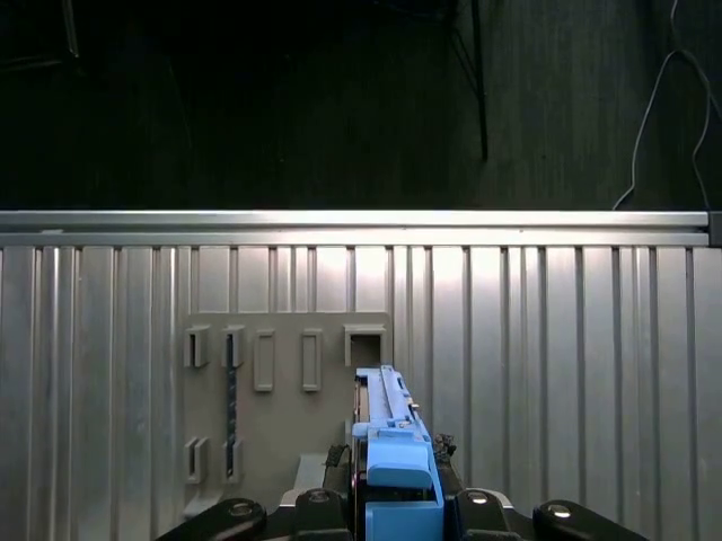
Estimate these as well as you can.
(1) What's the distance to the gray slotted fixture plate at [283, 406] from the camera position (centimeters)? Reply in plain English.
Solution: Measured from the camera, the gray slotted fixture plate at [283, 406] is 43 centimetres away.
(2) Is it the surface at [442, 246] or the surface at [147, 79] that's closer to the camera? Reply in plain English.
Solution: From the camera's viewpoint, the closer of the surface at [442, 246] and the surface at [147, 79] is the surface at [442, 246].
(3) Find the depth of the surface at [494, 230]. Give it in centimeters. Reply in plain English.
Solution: Along the camera's viewing axis, the surface at [494, 230] is 46 centimetres out.
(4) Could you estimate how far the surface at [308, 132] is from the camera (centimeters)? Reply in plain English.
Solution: Seen from the camera, the surface at [308, 132] lies at a depth of 122 centimetres.
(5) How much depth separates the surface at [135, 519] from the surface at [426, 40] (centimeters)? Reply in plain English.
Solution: Along the optical axis, the surface at [426, 40] is offset behind the surface at [135, 519] by 79 centimetres.
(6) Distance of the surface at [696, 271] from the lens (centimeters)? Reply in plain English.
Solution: The distance between the camera and the surface at [696, 271] comes out to 46 centimetres.
